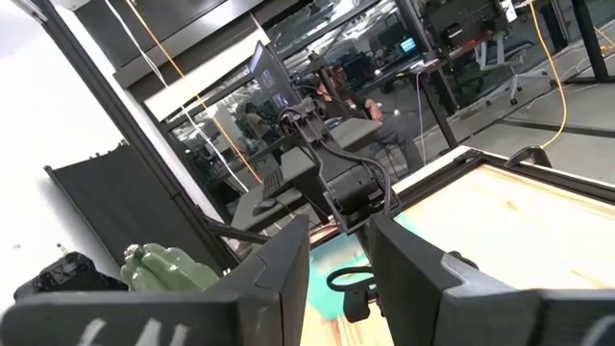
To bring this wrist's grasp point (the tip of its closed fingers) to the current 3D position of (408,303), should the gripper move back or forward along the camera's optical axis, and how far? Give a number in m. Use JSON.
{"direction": "back", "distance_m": 0.035}

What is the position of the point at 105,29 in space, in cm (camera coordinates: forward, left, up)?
(334.5, 227.2, 156.0)

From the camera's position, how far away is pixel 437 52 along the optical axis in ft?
7.960

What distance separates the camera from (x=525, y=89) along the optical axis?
11.426ft

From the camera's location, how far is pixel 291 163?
1497 millimetres

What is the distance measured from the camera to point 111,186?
3.066 m

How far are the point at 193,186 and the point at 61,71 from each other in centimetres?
191.9

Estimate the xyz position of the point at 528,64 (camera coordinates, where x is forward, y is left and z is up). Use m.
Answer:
(3.561, -2.479, 1.248)

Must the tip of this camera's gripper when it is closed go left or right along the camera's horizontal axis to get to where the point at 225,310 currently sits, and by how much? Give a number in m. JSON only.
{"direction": "left", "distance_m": 0.020}

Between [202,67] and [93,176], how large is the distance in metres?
1.584

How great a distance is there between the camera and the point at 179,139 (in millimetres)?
3889

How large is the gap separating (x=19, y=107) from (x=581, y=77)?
5.435 m

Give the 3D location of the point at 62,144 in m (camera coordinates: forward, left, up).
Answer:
(3.156, 2.577, 0.290)

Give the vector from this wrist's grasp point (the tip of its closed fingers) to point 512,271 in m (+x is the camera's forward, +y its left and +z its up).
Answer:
(0.379, -0.303, -0.137)

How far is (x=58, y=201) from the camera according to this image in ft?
9.380

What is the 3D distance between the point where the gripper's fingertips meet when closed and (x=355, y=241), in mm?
689

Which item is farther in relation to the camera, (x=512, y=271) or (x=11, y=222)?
(x=11, y=222)

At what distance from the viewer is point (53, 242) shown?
8.638 feet

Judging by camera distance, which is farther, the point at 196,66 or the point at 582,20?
the point at 196,66

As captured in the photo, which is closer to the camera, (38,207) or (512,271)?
(512,271)

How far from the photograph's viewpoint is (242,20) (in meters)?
3.422

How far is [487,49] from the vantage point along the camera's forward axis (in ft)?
11.045

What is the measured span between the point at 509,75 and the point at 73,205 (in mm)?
4791

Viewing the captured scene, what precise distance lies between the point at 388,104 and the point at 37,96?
368.9 centimetres

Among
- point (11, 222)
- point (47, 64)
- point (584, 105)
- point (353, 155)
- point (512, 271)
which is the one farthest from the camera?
point (47, 64)

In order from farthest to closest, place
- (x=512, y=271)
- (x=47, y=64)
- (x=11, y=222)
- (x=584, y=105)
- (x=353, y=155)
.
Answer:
(x=47, y=64) → (x=584, y=105) → (x=11, y=222) → (x=512, y=271) → (x=353, y=155)

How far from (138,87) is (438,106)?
3208 millimetres
